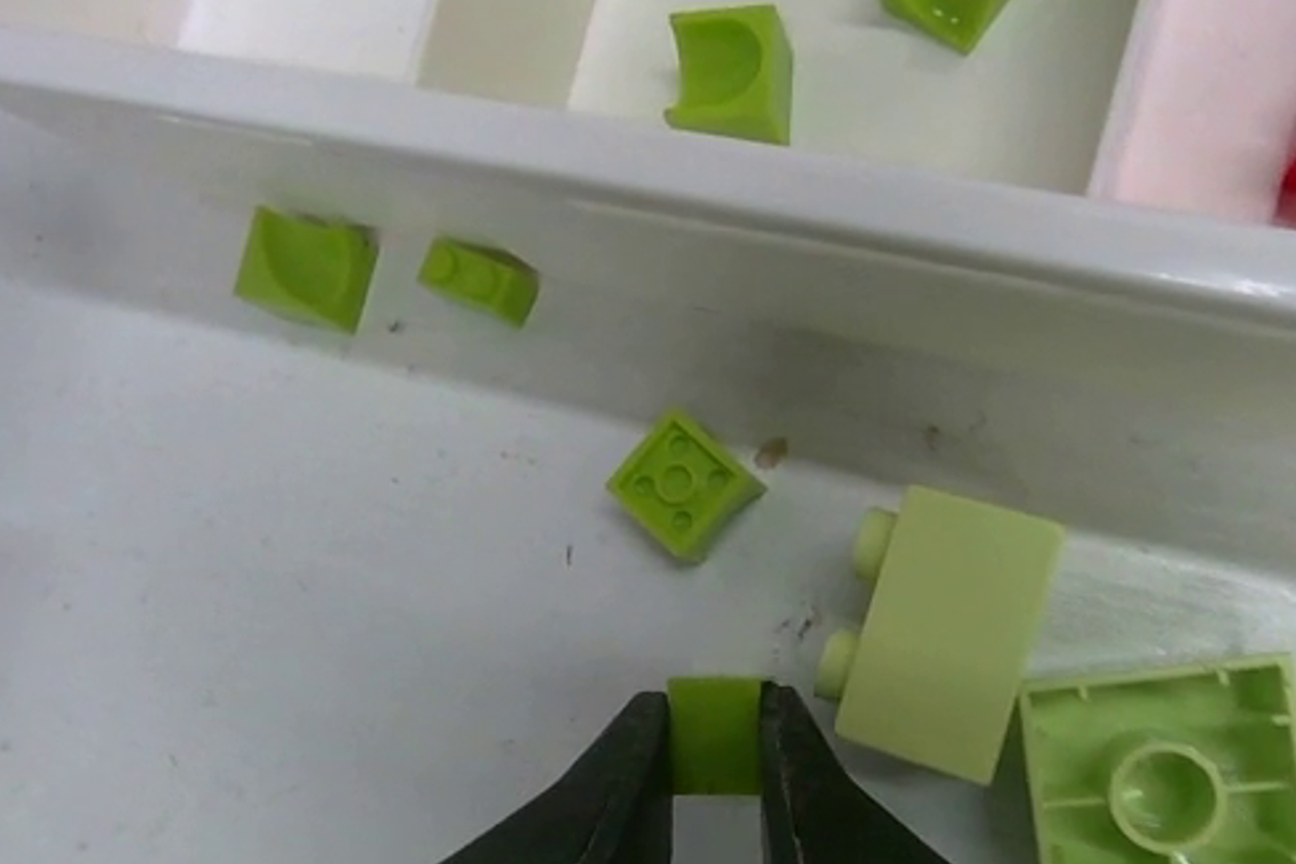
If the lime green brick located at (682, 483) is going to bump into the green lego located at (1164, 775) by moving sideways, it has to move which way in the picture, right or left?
right
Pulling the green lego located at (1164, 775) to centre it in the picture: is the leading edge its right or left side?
left
